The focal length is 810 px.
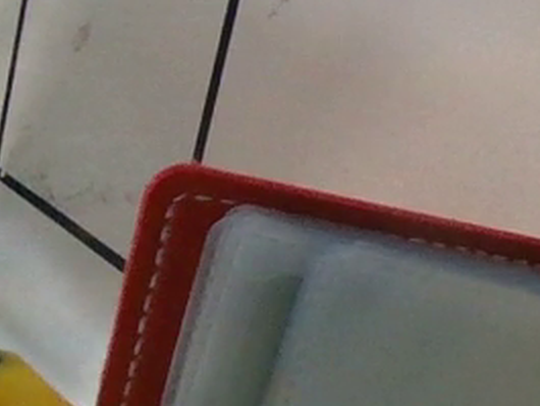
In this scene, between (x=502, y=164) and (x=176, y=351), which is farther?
(x=502, y=164)

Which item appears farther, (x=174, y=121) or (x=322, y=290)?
(x=174, y=121)

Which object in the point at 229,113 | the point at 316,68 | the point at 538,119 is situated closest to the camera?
the point at 538,119

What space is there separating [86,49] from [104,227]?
50mm

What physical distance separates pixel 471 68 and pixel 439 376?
0.067 metres

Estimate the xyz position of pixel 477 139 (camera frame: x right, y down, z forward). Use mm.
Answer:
(36, -11, 137)

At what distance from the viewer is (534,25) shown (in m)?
0.128

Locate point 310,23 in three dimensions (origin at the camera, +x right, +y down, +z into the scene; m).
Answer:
(0.009, -0.037, 0.168)

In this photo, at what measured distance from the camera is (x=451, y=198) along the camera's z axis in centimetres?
14.1

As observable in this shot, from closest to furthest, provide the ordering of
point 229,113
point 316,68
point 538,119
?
1. point 538,119
2. point 316,68
3. point 229,113

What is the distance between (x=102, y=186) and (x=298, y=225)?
5.76 inches

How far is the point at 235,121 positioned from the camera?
18.6cm

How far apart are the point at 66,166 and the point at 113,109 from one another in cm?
2.8

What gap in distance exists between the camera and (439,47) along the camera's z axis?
14.3 centimetres

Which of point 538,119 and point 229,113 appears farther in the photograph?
point 229,113

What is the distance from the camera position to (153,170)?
0.210 metres

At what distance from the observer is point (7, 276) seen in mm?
269

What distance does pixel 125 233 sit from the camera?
8.63 inches

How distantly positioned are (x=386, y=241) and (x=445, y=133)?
58mm

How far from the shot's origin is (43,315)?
0.251m

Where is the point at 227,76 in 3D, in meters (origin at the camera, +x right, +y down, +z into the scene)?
(-0.009, -0.029, 0.188)

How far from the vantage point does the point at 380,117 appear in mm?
154

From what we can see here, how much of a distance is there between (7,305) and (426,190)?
0.169 m
